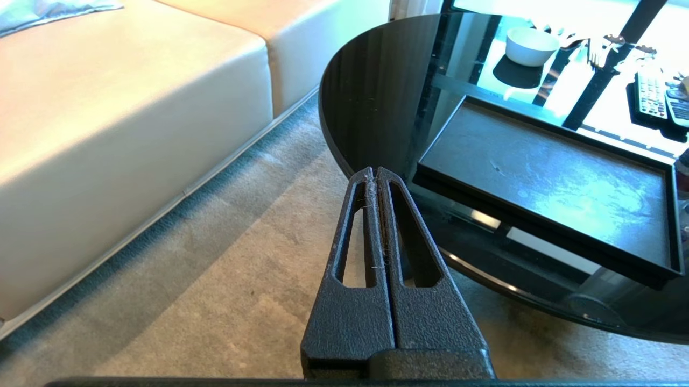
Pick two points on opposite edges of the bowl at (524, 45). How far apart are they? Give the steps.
True size ≈ 10.2 cm
Edges: (507, 42), (553, 52)
Size in the image = √((553 − 507)² + (52 − 42)²) = 47 px
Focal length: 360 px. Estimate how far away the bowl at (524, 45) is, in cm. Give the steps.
Depth = focal length × true size / size in the image = 360 × 10.2 / 47 = 78.1 cm
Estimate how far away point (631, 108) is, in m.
0.72
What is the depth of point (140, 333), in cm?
79.7
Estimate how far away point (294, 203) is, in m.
1.09
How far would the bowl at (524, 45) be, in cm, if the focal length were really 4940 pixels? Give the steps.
Depth = focal length × true size / size in the image = 4940 × 10.2 / 47 = 1072.1 cm
